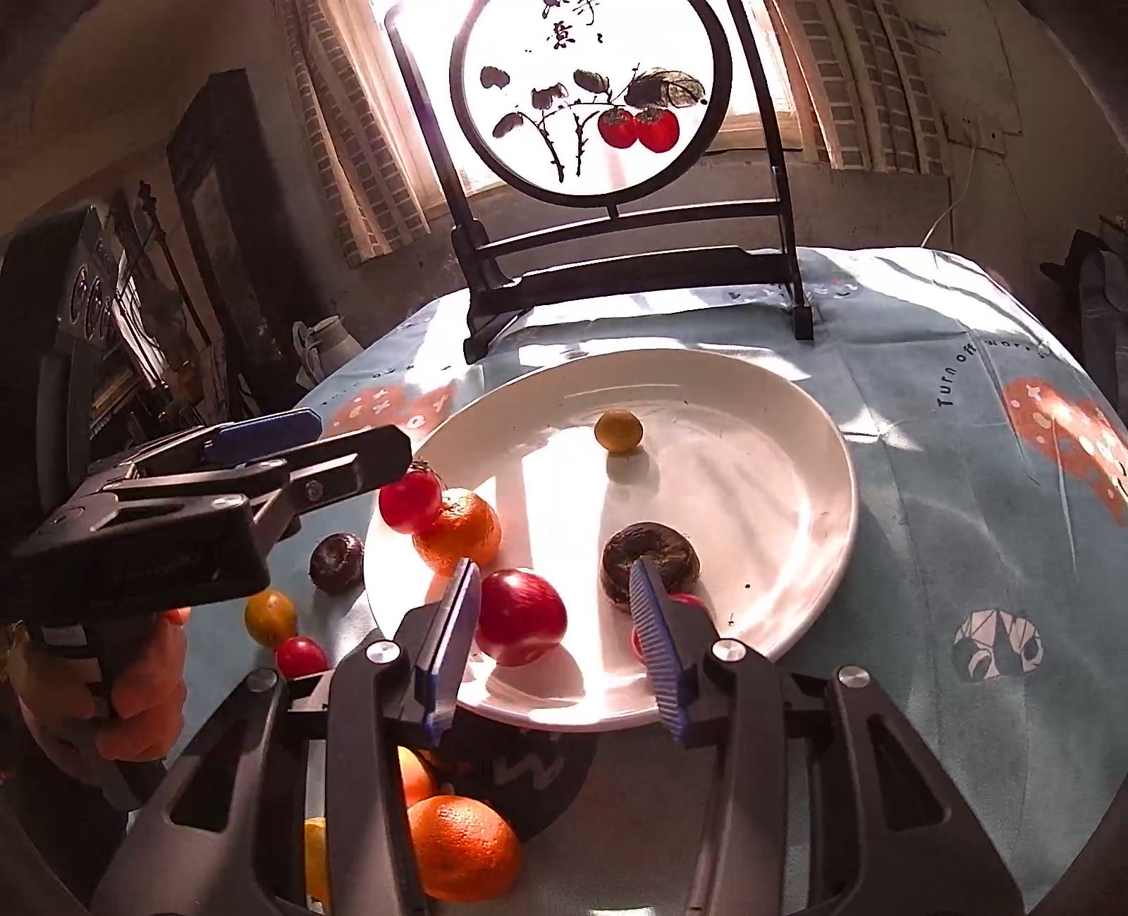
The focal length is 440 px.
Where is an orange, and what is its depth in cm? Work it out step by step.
Location: (467, 529)
Edge pixels: (435, 572), (485, 502)
Span in pixels = sqrt((485 - 435)**2 + (572 - 502)**2) = 86 px
Real span ~ 4.3 cm
Depth = focal length * real span / span in pixels = 440 * 4.3 / 86 = 22.0 cm
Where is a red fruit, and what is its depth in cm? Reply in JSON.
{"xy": [522, 618], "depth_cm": 13.4}
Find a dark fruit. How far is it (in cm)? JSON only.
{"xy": [338, 558], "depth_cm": 24.7}
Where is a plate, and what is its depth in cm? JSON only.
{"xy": [738, 462], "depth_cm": 22.8}
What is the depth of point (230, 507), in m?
0.067
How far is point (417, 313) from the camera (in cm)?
69.8
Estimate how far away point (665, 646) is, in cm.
8.1
